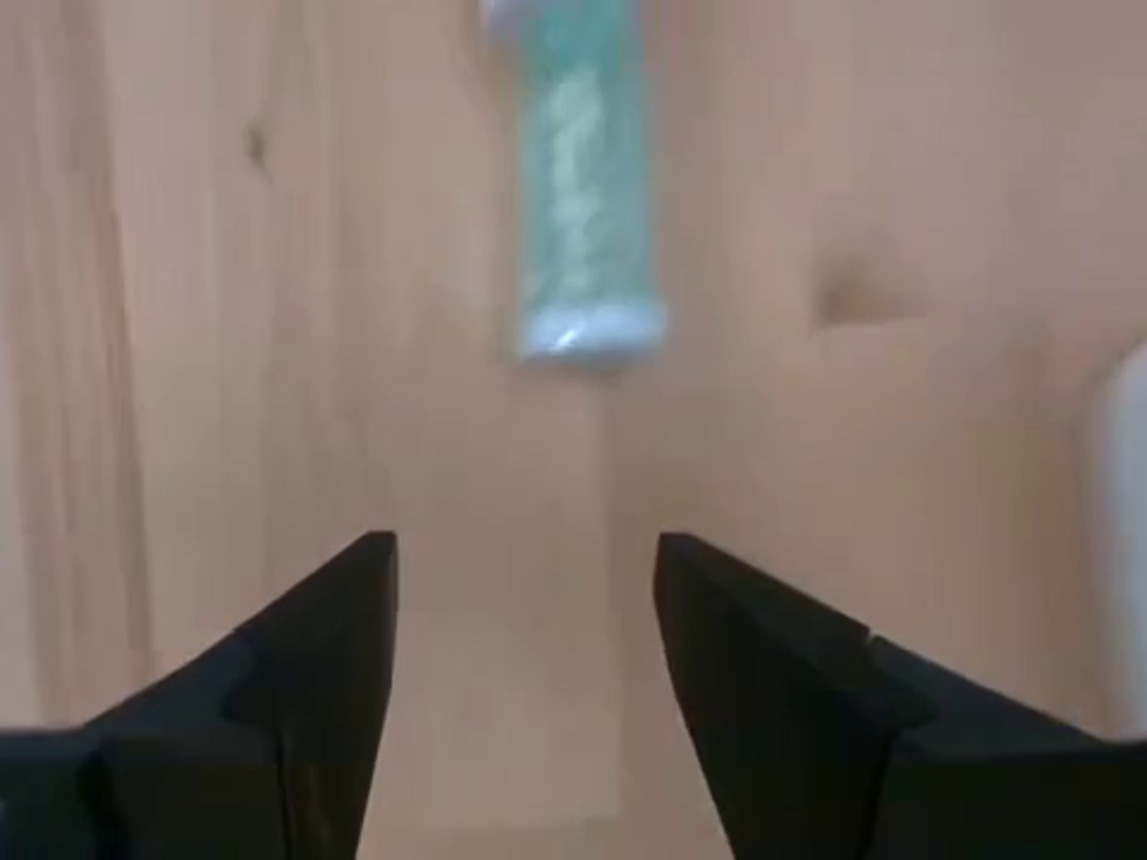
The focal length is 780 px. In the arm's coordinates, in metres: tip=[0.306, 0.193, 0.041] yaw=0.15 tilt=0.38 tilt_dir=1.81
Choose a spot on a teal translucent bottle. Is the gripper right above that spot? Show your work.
Teal translucent bottle: pixel (593, 309)
Going straight down, the gripper lands at: (528, 523)
Error right in the picture ≈ 0.013 m
Error up in the picture ≈ 0.044 m
Picture right, in the arm's axes = (cos(yaw), sin(yaw)) = (cos(0.15), sin(0.15)) = (0.989, 0.149)
Picture up, in the arm's axes = (-sin(yaw), cos(yaw)) = (-0.149, 0.989)
Move = error right × picture right + error up × picture up = 0.013 × (0.989, 0.149) + 0.044 × (-0.149, 0.989) = (0.006, 0.045) m
Target = tip + move = (0.306, 0.193) + (0.006, 0.045) = (0.312, 0.238) m
Length of the move = √(0.006² + 0.045²) = 0.045 m
Lined up (within 0.02 m)? 0.045 ≥ 0.02, so no
